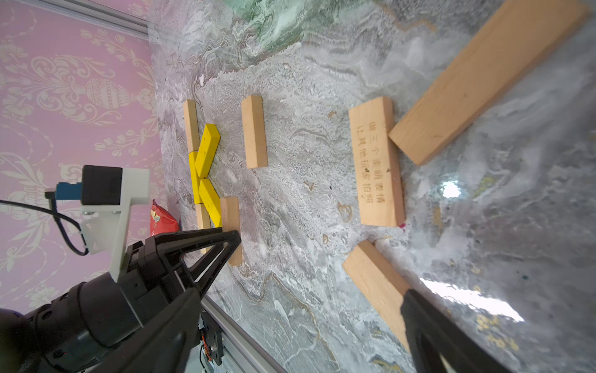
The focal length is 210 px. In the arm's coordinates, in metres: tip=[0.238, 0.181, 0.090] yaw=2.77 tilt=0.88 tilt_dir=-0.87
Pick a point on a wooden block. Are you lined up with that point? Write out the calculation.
Wooden block: pixel (528, 26)
Spot straight below the gripper: (375, 256)
Error right in the image ≈ 0.064 m
Error up in the image ≈ 0.110 m
Image right, in the arm's axes = (cos(yaw), sin(yaw)) = (cos(2.77), sin(2.77)) = (-0.932, 0.363)
Image up, in the arm's axes = (-sin(yaw), cos(yaw)) = (-0.363, -0.932)
Move = error right × image right + error up × image up = 0.064 × (-0.932, 0.363) + 0.110 × (-0.363, -0.932) = (-0.100, -0.079) m
Goal = tip + move = (0.238, 0.181) + (-0.100, -0.079) = (0.138, 0.102) m
Distance to move = √((-0.100)² + (-0.079)²) = 0.127 m
Lined up (within 0.02 m)? 0.127 ≥ 0.02, so no
